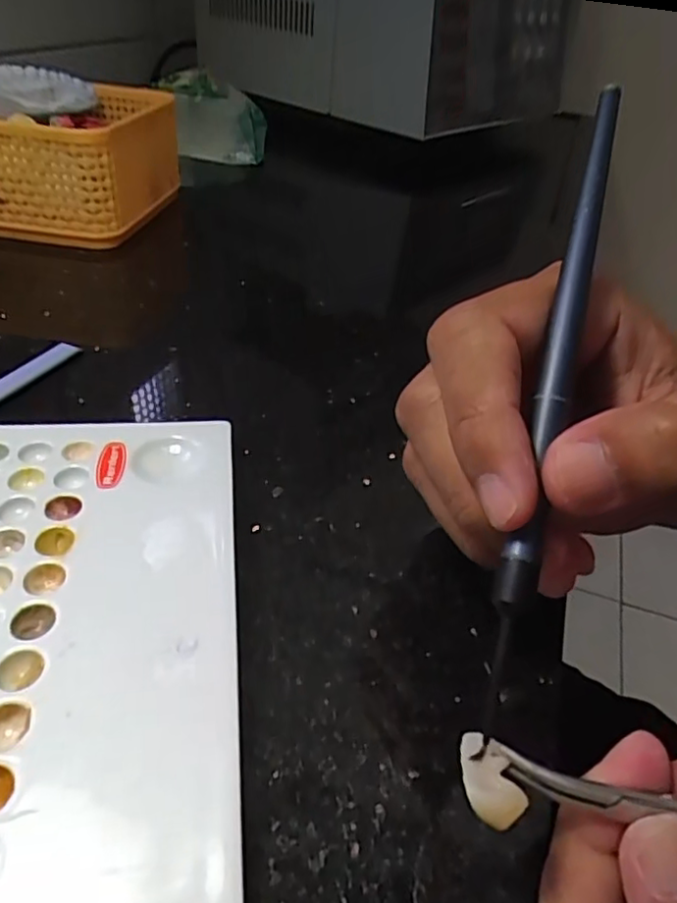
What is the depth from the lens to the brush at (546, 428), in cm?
14.0
